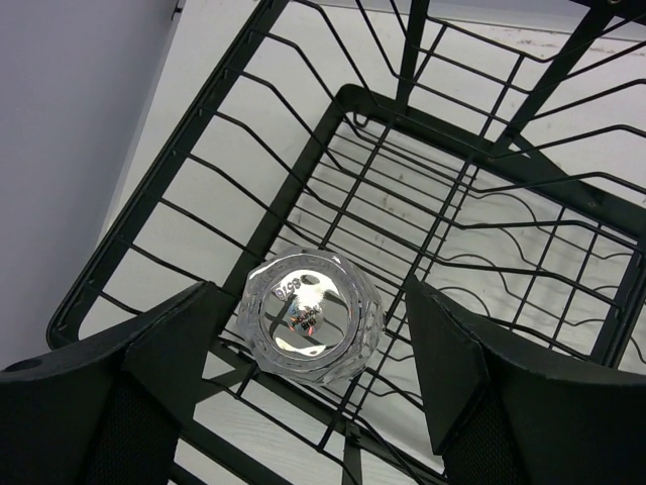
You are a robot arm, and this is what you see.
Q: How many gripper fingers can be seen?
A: Two.
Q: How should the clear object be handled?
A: Grip it gently by its sides, since it may be breakable.
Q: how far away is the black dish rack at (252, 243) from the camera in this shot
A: about 36.1 centimetres
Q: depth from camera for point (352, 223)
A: about 39.5 centimetres
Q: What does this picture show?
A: A clear, faceted round object with a shiny sticker sits in a black wire rack on a white surface, with two dark gripper fingers on either side of it.
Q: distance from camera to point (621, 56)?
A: about 42.0 centimetres
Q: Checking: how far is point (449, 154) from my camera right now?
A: about 39.9 centimetres
